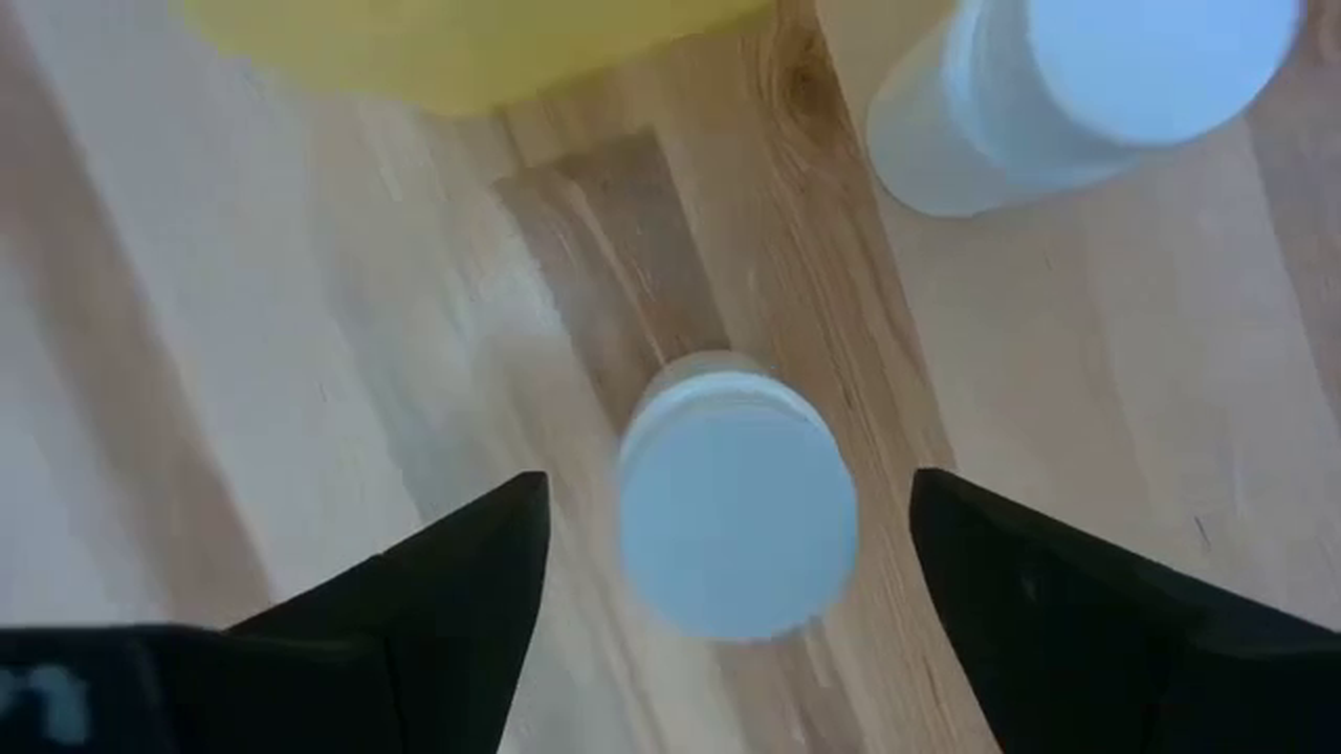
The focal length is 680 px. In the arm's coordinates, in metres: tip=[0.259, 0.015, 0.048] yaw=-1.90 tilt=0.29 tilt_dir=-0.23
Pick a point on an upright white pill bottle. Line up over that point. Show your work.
Upright white pill bottle: at (734, 526)
Spot straight below the gripper: (738, 502)
Gap right in the image ~ -0.001 m
Gap up in the image ~ -0.001 m
Image right, in the arm's axes = (cos(yaw), sin(yaw)) = (cos(-1.90), sin(-1.90)) = (-0.323, -0.946)
Image up, in the arm's axes = (-sin(yaw), cos(yaw)) = (0.946, -0.323)
Move = gap right * image right + gap up * image up = -0.001 * (-0.323, -0.946) + (-0.001) * (0.946, -0.323) = (-0.001, 0.001) m
New position = tip + move = (0.259, 0.015) + (-0.001, 0.001) = (0.258, 0.016) m
Distance to move = sqrt((-0.001)**2 + 0.001**2) = 0.001 m
Lined up already (within 0.02 m)? 0.001 < 0.02, so yes
